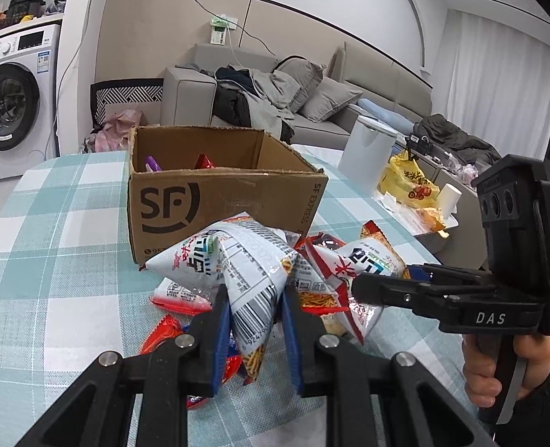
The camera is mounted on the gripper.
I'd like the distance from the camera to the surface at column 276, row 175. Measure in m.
0.311
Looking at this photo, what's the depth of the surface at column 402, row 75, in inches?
115.0
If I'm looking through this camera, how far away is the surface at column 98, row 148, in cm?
158.7
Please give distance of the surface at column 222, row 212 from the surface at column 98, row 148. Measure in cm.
192.8
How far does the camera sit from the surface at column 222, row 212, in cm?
30.9
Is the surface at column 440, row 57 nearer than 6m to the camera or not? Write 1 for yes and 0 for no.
1
